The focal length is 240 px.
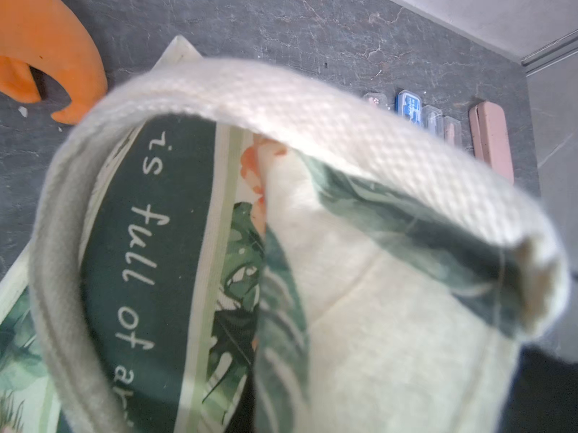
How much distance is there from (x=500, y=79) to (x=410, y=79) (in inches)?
12.14

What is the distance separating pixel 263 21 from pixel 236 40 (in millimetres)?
56

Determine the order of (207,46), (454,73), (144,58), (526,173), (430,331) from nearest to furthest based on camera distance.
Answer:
(430,331) < (144,58) < (207,46) < (454,73) < (526,173)

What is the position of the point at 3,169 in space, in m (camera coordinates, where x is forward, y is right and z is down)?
(0.220, -0.279, -0.043)

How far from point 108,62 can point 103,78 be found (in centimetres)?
3.9

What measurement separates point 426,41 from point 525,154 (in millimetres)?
366

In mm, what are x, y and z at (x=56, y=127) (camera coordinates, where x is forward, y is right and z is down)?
(239, -245, -88)

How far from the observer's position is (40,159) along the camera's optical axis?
23.1 centimetres

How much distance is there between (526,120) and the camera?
62.2 centimetres

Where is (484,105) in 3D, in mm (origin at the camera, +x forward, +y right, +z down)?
(509, 397, -212)

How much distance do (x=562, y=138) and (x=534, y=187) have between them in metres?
0.135

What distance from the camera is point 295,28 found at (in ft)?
1.198

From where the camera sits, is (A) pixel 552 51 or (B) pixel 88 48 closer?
(B) pixel 88 48

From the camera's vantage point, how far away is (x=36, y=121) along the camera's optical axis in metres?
0.232

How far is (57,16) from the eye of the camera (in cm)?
20.3

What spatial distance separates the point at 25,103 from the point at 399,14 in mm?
589

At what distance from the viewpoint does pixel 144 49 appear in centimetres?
27.8

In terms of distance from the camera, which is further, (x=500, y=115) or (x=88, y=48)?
(x=500, y=115)

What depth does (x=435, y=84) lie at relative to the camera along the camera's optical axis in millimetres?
486

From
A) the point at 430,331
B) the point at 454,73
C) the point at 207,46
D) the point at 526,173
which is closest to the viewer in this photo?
the point at 430,331

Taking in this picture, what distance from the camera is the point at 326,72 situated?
0.381m

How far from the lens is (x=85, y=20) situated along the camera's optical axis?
0.255 m

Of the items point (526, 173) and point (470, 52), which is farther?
point (526, 173)
